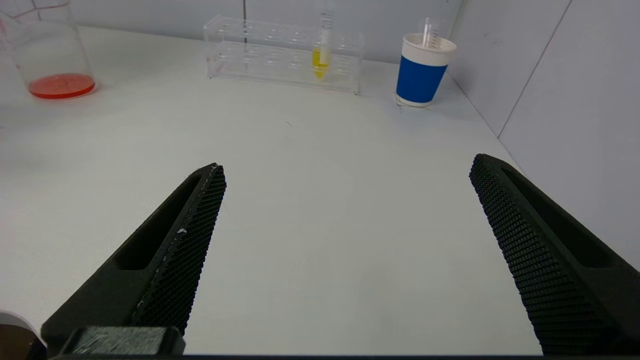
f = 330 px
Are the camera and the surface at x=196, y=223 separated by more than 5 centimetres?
Yes.

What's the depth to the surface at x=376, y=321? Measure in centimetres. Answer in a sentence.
In camera coordinates, the surface at x=376, y=321 has a depth of 22.6 centimetres.

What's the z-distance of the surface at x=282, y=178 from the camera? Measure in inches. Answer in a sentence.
The estimated depth of the surface at x=282, y=178 from the camera is 13.2 inches.

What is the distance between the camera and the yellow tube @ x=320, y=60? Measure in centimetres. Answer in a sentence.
Seen from the camera, the yellow tube @ x=320, y=60 lies at a depth of 49.4 centimetres.

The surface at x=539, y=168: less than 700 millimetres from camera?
Yes.

